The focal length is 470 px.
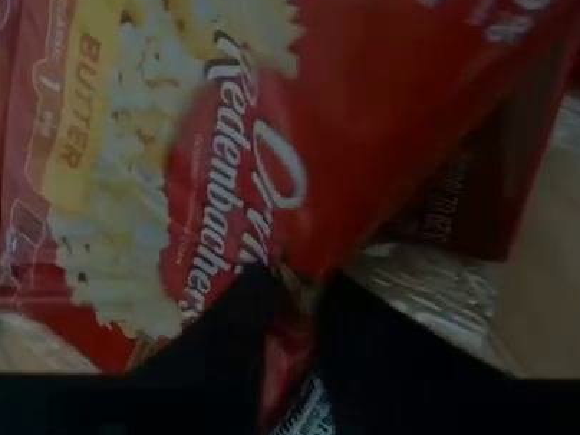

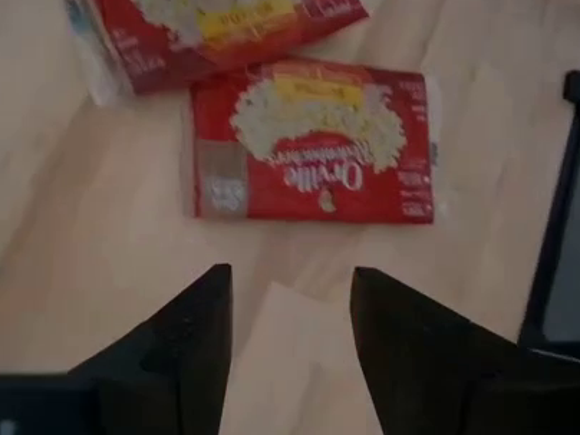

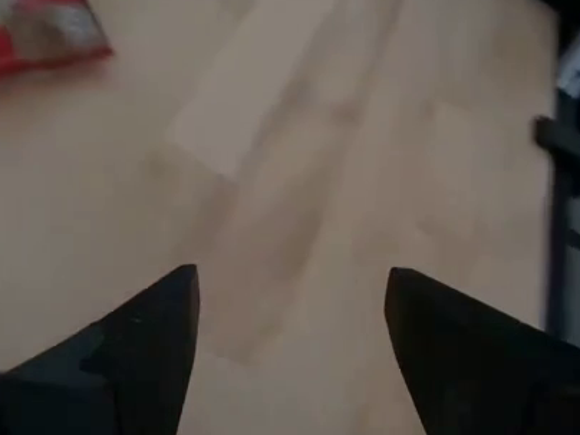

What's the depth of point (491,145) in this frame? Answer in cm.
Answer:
Maybe 33.7 cm.
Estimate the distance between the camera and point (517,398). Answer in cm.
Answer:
I'd estimate 6.5 cm.
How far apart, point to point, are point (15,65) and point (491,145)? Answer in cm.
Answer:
My estimate is 30.0 cm.
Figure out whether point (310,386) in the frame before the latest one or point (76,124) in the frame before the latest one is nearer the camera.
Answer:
Should be point (76,124) in the frame before the latest one.
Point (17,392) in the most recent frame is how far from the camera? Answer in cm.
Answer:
Roughly 3.6 cm from the viewpoint.
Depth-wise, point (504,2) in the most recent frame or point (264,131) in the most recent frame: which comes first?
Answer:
Point (264,131) in the most recent frame sits closer.
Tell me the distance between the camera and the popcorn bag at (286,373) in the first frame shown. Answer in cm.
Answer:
It's about 10.0 cm away.
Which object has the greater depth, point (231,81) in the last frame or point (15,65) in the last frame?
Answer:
It would be point (231,81) in the last frame.
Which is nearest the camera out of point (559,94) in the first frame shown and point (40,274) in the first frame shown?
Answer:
Closer: point (559,94) in the first frame shown
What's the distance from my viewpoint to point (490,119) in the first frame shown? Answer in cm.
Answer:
It's roughly 8.3 cm from the lens.
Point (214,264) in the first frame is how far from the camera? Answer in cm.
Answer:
That's 10.5 cm.
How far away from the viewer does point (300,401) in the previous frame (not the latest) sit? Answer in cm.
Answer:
Somewhere near 27.9 cm.
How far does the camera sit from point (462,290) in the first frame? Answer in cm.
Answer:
Approximately 9.6 cm.
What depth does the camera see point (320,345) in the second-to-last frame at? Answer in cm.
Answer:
It's 28.8 cm away.
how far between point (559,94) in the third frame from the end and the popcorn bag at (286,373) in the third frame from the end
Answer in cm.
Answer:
Around 7.4 cm, point to point.
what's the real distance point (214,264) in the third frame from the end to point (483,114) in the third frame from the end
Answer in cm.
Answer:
Close to 6.2 cm.
